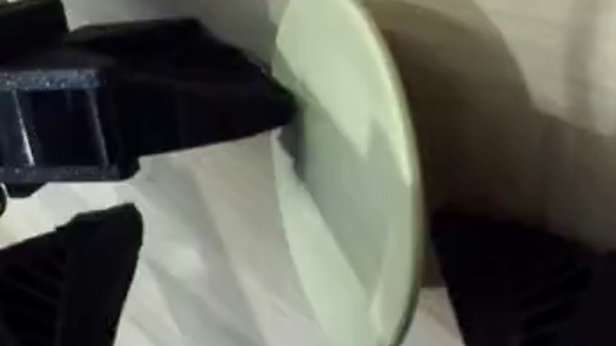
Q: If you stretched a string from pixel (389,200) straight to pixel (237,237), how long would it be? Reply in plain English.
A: The actual distance between pixel (389,200) and pixel (237,237) is close to 15.5 centimeters.
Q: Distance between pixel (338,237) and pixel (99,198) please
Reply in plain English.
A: Going straight from pixel (338,237) to pixel (99,198) covers 26.7 centimeters.
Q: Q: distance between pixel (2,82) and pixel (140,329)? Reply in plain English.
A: The distance from pixel (2,82) to pixel (140,329) is 30.6 centimeters.
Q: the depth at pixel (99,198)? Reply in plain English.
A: Pixel (99,198) lies at roughly 42.6 centimeters from the camera.
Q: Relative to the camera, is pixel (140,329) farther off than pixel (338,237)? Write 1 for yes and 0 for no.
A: 1
